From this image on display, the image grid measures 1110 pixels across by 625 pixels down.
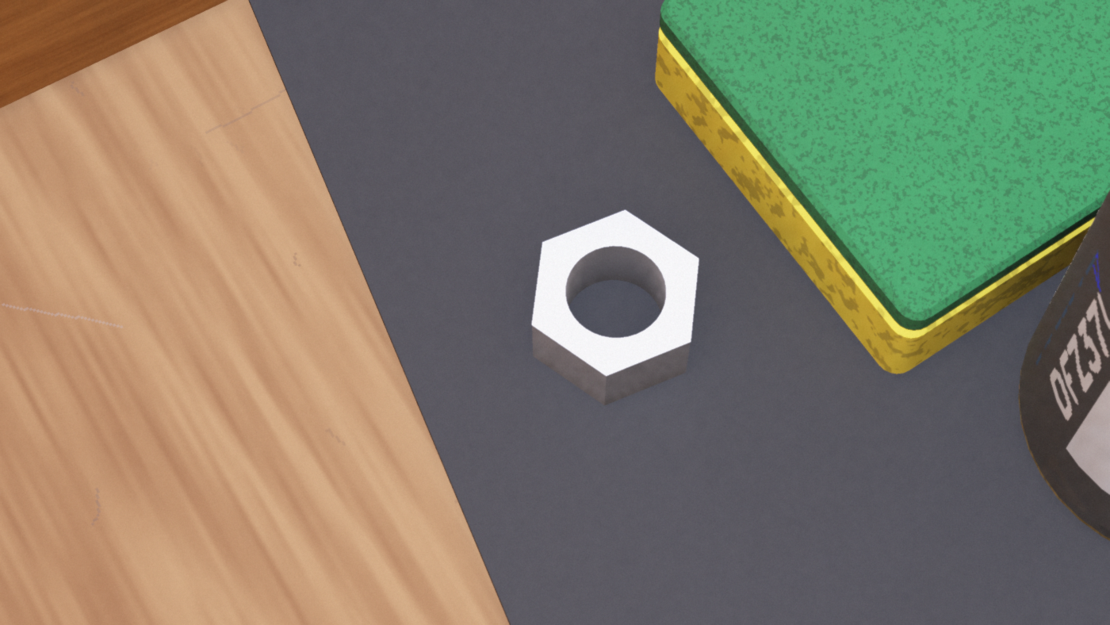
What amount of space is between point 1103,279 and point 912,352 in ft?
0.178

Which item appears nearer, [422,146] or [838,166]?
[838,166]

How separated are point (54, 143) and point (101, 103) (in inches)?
0.44

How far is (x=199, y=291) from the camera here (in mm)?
358

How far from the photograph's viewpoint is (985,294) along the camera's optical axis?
0.336 metres

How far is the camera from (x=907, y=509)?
1.115 feet

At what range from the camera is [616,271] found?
1.158 feet

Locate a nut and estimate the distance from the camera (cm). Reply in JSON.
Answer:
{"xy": [625, 261], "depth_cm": 34.9}

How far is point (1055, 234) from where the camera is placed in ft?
1.091

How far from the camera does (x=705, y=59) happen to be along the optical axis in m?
0.344

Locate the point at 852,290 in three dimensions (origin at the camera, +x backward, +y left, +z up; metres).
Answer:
(-0.340, -0.048, 0.004)

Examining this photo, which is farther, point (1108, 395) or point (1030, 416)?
point (1030, 416)

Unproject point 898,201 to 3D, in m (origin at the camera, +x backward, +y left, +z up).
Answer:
(-0.334, -0.055, 0.018)

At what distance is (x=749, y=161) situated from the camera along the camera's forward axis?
34.9 centimetres

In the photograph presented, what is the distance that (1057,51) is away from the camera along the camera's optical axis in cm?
34.5

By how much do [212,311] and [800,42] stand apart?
0.357 feet

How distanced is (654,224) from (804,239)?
28 mm

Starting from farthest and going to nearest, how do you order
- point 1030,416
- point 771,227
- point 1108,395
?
1. point 771,227
2. point 1030,416
3. point 1108,395
